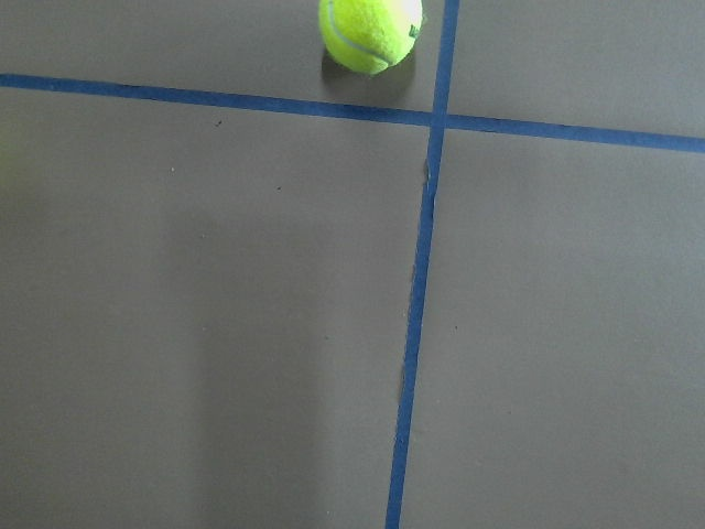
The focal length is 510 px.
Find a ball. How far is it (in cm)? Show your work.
Pixel: (368, 35)
Edges: (323, 37), (415, 37)
Size in pixels = 415 - 323 = 92 px
Real size ~ 5.9 cm
Distance from the camera = focal length * real size / size in pixels = 510 * 5.9 / 92 = 32.7 cm
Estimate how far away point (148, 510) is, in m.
0.384
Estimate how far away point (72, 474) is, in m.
0.386
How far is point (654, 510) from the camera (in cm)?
36.6
